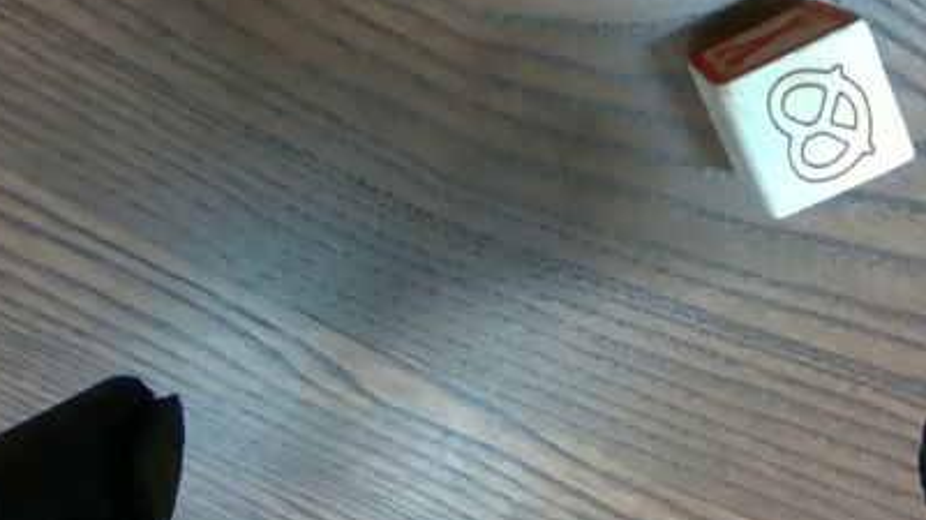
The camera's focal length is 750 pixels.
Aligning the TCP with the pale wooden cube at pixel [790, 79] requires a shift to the right.
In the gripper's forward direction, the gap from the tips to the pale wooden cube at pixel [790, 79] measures 0.060m.
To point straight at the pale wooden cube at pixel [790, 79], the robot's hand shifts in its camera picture up.
